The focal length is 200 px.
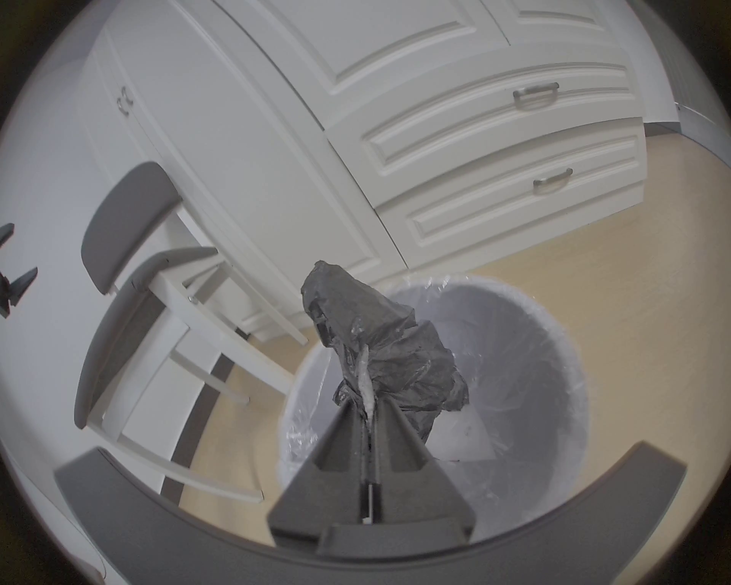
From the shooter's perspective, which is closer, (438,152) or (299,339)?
(438,152)

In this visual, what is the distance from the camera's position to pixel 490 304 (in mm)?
145

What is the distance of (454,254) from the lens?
1.520 ft

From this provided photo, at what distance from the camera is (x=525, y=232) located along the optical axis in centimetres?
38.8

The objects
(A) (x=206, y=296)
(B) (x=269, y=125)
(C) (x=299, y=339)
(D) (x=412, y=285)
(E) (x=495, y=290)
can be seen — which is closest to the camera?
(E) (x=495, y=290)

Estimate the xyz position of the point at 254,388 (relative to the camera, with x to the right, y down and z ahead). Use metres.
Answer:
(-0.425, 0.364, 0.650)

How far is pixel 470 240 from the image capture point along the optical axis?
0.424 m

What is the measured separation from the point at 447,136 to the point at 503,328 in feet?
1.118

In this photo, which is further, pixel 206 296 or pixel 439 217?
pixel 206 296

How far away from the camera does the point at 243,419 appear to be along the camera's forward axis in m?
0.550

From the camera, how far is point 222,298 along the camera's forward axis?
2.241 feet

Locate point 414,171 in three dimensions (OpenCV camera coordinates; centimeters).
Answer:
(9.3, -23.1, 33.3)

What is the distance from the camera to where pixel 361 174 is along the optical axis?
1.153 ft

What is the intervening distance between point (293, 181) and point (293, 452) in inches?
18.13

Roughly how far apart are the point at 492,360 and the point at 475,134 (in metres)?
0.370

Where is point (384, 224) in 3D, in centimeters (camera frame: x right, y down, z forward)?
(4.2, -15.3, 42.9)

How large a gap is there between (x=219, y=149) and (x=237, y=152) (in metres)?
0.055

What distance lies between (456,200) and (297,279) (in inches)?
18.54

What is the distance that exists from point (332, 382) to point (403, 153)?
38.4 cm

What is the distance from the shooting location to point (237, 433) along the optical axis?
51.5cm

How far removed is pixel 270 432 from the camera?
0.454 m

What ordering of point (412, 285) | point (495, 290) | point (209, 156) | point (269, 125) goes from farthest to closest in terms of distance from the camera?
point (209, 156) > point (269, 125) > point (412, 285) > point (495, 290)

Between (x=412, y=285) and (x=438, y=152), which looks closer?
(x=412, y=285)
